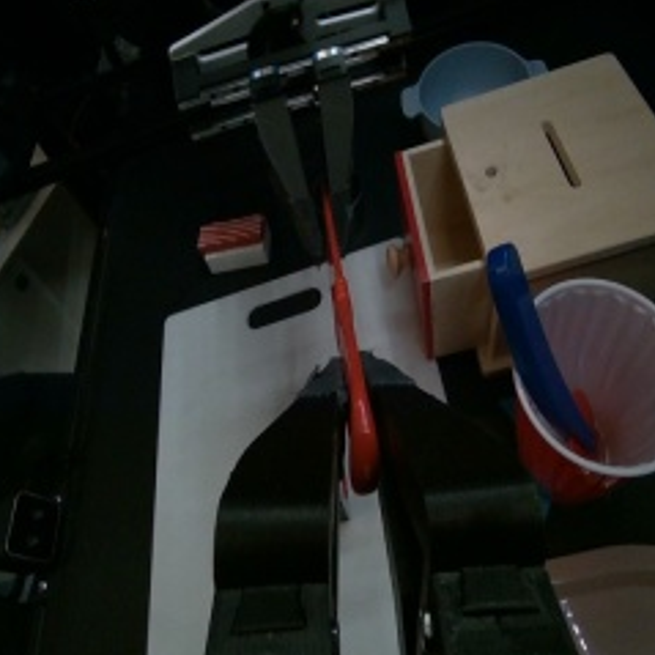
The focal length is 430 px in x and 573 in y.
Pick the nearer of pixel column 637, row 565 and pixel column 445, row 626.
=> pixel column 445, row 626
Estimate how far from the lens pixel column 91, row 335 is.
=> approximately 19.5 in
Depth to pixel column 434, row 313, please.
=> approximately 13.5 in
